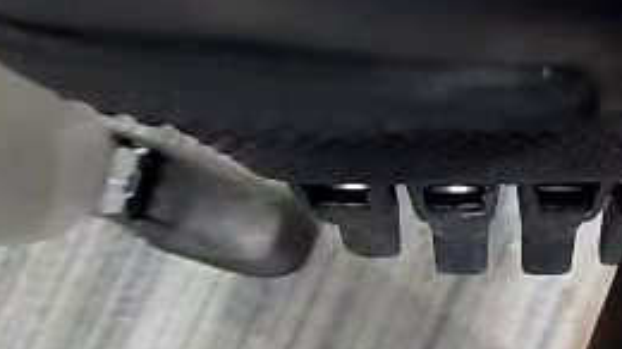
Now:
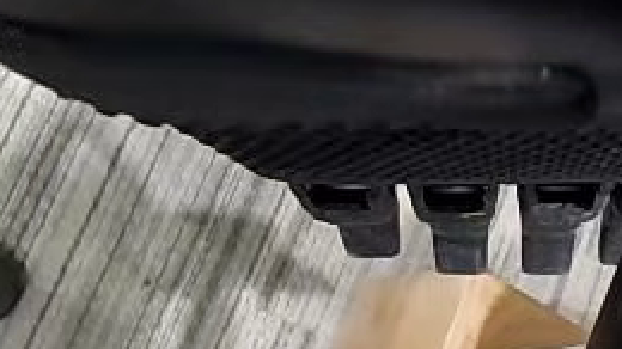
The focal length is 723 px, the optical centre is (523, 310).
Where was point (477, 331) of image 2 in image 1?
out of view
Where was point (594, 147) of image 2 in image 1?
on the gripper
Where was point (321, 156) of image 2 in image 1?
on the gripper
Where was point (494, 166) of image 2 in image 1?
on the gripper
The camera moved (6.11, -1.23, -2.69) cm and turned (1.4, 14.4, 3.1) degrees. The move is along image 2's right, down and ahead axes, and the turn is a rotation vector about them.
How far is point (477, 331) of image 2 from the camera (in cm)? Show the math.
Same point in image 1: out of view, so can't triangulate
Estimated depth: about 47.6 cm
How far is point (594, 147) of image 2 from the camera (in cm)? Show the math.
Same point in image 1: it moves with the camera, so can't triangulate
Estimated depth: about 8.7 cm
